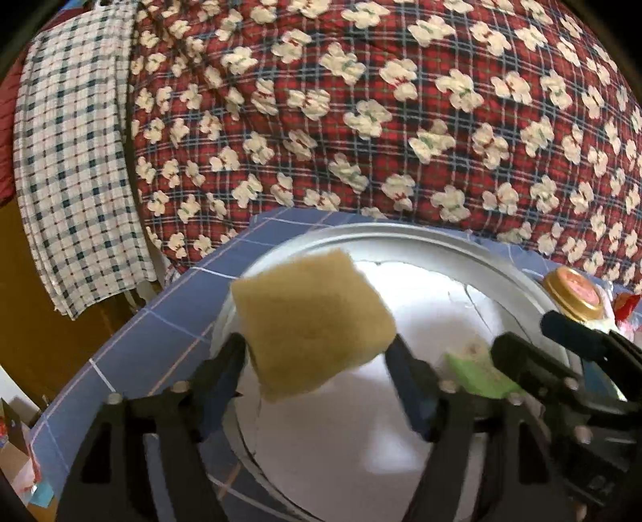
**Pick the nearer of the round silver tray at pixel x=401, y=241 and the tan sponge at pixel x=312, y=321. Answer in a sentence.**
In the depth comparison of the round silver tray at pixel x=401, y=241 and the tan sponge at pixel x=312, y=321, the closer one is the tan sponge.

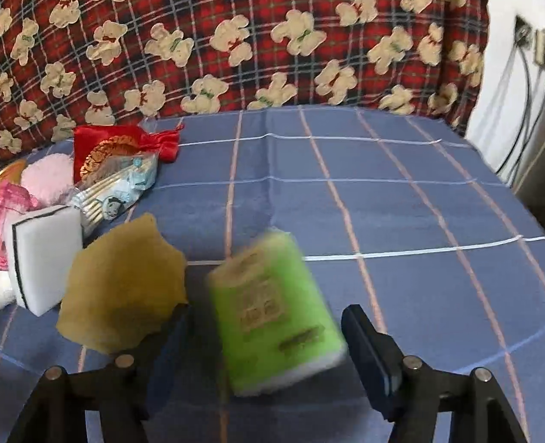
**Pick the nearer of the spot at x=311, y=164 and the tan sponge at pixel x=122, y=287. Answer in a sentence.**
In the depth comparison of the spot at x=311, y=164 and the tan sponge at pixel x=122, y=287, the closer one is the tan sponge at pixel x=122, y=287.

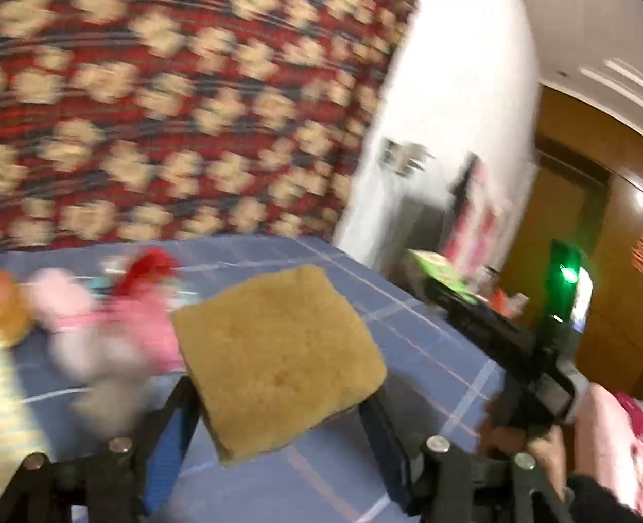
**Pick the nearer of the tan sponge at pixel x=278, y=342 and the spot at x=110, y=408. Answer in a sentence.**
In the depth comparison of the tan sponge at pixel x=278, y=342 and the spot at x=110, y=408, the closer one is the tan sponge at pixel x=278, y=342.

